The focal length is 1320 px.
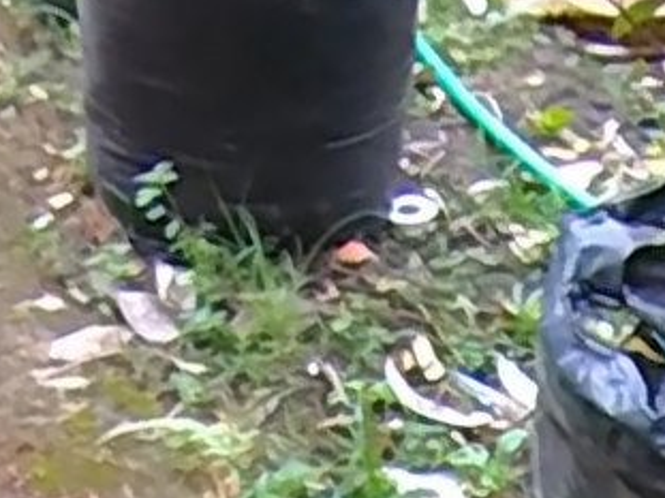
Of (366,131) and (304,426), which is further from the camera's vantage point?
(366,131)

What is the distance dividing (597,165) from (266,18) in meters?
0.545

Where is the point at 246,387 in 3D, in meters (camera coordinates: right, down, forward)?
(-0.069, 0.112, 1.067)

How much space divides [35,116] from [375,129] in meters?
0.512

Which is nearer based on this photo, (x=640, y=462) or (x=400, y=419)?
(x=640, y=462)

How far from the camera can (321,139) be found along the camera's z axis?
4.147 ft

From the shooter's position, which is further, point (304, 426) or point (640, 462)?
point (304, 426)

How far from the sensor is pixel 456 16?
76.12 inches

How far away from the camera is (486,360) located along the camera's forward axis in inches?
44.46

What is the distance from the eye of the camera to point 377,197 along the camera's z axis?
4.406 feet

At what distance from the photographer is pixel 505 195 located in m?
1.407

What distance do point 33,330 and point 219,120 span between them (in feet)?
0.827

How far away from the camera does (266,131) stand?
4.044ft

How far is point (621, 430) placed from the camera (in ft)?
2.312

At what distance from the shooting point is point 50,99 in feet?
5.430

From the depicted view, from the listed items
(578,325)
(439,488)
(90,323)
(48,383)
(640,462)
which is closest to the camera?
(640,462)

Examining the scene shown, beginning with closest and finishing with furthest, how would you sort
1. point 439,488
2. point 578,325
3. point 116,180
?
point 578,325 → point 439,488 → point 116,180

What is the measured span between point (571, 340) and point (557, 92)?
93.3 centimetres

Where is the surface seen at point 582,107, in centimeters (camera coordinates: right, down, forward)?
(31.0, -17.5, 165.1)

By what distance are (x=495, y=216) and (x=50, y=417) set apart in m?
0.551

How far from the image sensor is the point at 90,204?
136.6cm

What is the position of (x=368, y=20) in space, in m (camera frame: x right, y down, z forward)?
(0.034, -0.213, 1.229)

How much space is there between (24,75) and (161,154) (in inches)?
20.95
